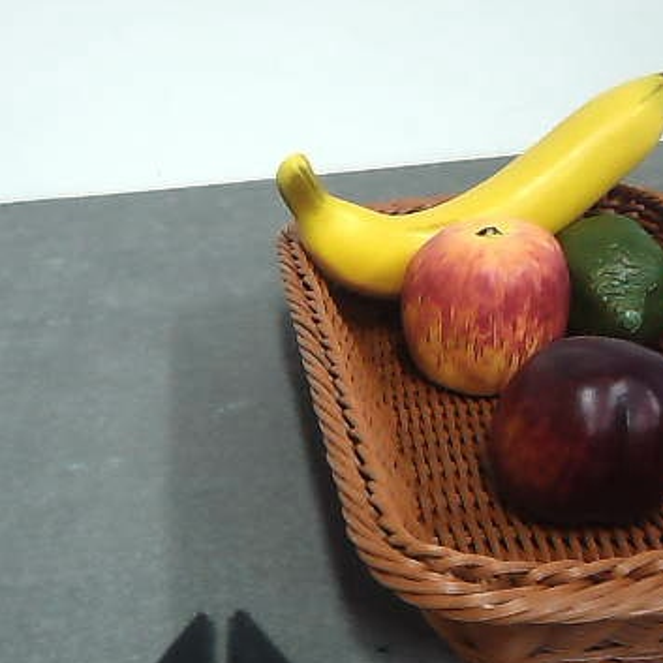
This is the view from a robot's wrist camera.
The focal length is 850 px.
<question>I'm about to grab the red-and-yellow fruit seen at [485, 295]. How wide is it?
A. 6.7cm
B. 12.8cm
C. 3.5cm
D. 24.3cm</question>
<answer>A</answer>
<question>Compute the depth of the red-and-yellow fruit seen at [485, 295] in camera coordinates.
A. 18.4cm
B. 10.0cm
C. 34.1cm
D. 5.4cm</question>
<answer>C</answer>
